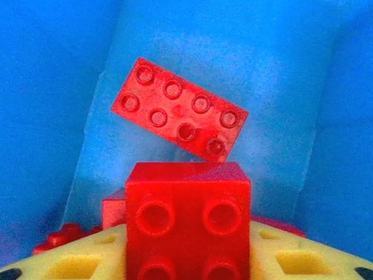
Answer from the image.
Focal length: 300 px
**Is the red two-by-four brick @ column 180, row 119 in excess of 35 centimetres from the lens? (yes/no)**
No

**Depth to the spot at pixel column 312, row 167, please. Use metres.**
~0.162 metres

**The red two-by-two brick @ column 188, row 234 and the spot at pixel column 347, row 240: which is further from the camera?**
The spot at pixel column 347, row 240

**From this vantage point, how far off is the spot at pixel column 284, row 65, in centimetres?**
~16.8 centimetres

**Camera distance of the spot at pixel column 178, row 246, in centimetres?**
~7.6 centimetres

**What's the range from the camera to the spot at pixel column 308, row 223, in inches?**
~6.0 inches

